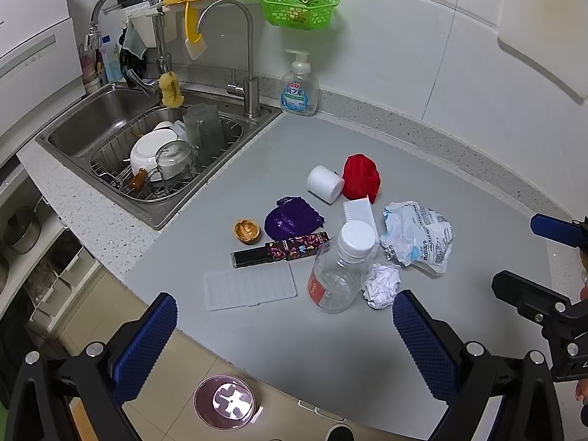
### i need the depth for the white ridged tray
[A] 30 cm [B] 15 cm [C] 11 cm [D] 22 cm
A

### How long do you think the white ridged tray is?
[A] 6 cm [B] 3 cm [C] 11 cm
C

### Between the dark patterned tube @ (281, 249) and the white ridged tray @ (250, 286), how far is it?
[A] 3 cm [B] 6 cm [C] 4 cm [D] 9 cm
B

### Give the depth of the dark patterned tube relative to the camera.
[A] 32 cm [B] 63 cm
A

